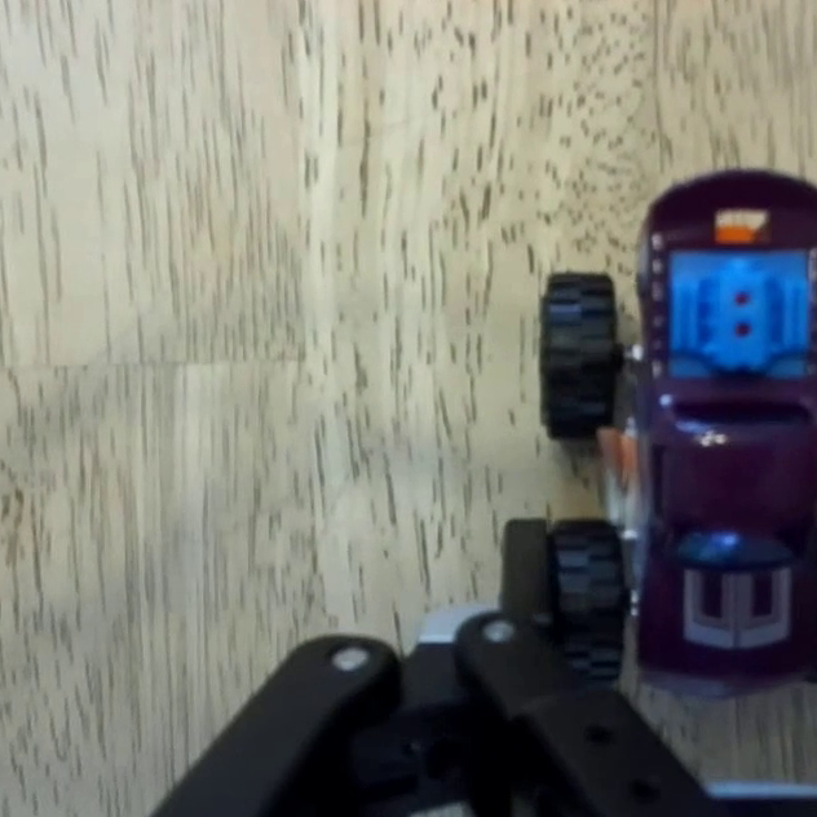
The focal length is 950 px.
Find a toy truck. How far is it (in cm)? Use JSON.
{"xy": [715, 407], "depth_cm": 12.2}
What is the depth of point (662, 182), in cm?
16.4
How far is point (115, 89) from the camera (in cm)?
16.4
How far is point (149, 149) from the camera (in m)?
0.17
